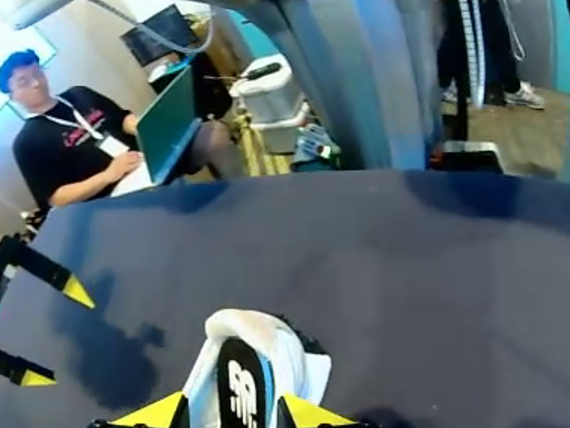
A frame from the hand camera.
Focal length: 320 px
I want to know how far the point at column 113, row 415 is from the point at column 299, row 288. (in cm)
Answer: Approximately 29 centimetres.
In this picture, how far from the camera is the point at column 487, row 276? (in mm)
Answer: Approximately 274 millimetres.
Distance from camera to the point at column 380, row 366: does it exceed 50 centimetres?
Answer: No.
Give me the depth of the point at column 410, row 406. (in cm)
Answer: Approximately 22 centimetres.
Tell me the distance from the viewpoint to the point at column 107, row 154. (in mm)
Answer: Approximately 1147 millimetres.
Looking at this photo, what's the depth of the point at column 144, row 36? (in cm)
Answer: Approximately 207 centimetres.
